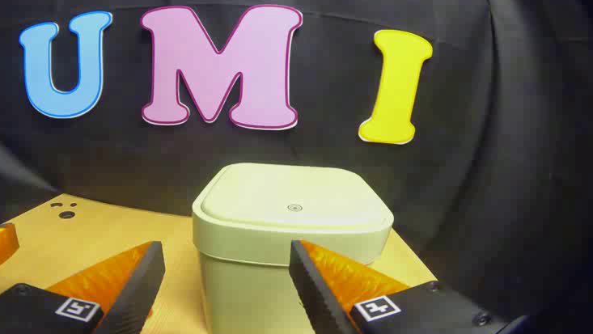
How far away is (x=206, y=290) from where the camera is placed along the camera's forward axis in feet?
0.801

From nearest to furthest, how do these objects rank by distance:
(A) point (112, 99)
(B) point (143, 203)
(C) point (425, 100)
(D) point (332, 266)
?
(D) point (332, 266)
(A) point (112, 99)
(C) point (425, 100)
(B) point (143, 203)

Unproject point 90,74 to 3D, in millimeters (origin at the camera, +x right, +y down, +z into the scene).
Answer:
(-460, -234, 419)

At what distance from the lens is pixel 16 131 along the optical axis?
439mm

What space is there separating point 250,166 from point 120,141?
0.397 m

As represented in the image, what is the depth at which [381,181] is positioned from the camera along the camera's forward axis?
654 millimetres

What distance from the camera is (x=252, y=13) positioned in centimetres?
42.4

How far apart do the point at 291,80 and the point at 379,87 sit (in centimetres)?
19.7

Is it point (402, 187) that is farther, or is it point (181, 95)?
point (402, 187)

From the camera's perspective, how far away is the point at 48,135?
1.575 ft

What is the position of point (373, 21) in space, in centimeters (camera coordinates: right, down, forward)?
(18.7, -33.2, 45.7)

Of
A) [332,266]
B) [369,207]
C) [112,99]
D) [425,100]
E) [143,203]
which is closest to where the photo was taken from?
[332,266]

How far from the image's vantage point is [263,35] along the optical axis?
0.447 meters

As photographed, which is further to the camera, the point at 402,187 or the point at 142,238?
the point at 402,187

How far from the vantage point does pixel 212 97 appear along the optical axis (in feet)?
1.637

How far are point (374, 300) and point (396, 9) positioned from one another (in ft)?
1.984

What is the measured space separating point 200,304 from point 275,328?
0.201 meters

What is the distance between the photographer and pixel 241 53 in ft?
1.508

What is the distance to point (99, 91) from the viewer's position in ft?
1.468

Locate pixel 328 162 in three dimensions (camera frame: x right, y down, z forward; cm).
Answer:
(7.5, -0.9, 60.8)

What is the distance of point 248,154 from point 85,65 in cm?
46.3

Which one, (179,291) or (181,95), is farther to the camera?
(181,95)

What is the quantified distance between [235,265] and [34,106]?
2.311ft
